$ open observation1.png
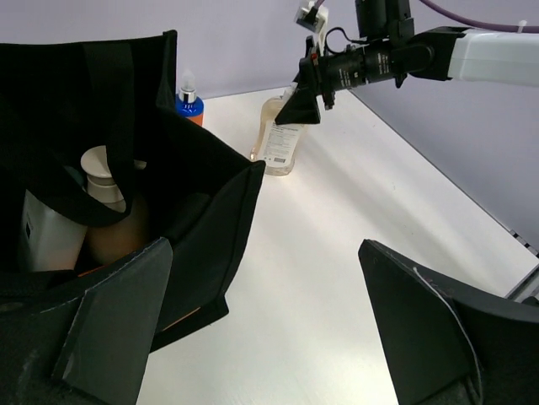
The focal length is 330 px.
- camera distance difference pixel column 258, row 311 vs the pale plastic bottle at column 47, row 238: 14 cm
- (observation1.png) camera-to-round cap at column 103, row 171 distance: 33 cm
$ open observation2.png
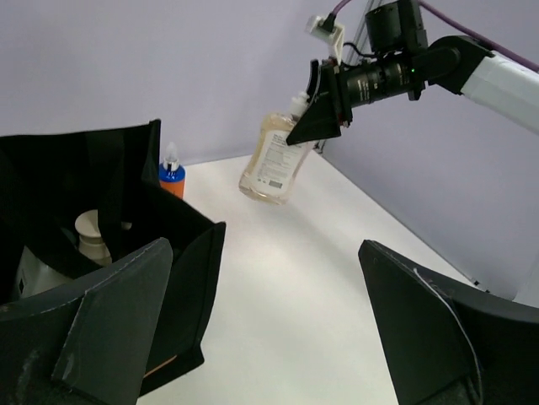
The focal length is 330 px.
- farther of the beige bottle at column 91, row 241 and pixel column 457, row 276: Pixel column 457, row 276
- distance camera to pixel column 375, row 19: 44 cm
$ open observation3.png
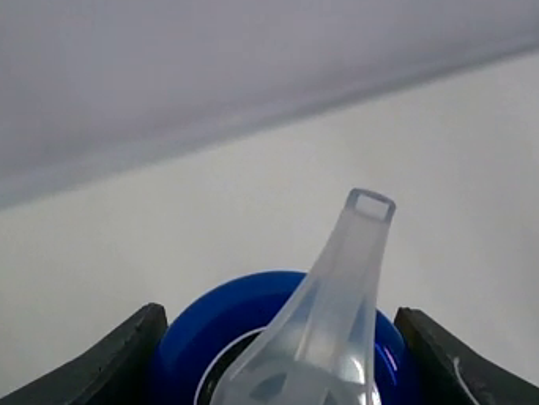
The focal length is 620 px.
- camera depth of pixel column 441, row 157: 61 cm
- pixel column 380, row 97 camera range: 65 cm
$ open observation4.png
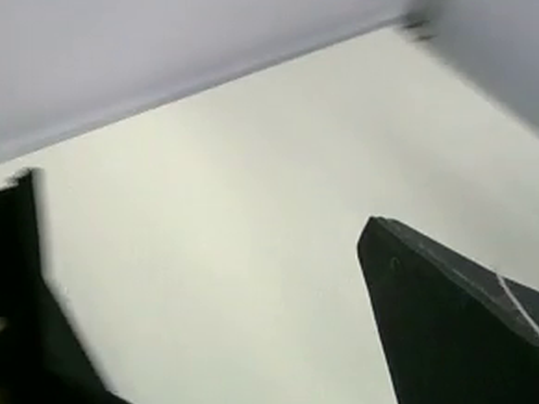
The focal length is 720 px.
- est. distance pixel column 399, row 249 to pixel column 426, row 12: 101 cm
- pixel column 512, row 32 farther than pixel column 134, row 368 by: 37 cm
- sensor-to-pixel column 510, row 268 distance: 77 cm
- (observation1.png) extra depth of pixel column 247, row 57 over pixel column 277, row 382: 36 cm
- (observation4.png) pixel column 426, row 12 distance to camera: 108 cm
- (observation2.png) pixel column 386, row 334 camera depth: 12 cm
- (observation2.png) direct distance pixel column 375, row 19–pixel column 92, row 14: 47 cm
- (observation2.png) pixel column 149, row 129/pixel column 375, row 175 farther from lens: Pixel column 375, row 175
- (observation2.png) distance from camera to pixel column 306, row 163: 103 cm
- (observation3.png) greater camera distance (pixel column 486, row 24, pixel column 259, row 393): Pixel column 486, row 24
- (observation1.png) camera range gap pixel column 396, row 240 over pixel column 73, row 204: 32 cm
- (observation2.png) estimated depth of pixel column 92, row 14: 55 cm
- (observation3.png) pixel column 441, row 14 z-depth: 61 cm
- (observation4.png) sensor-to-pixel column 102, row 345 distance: 63 cm
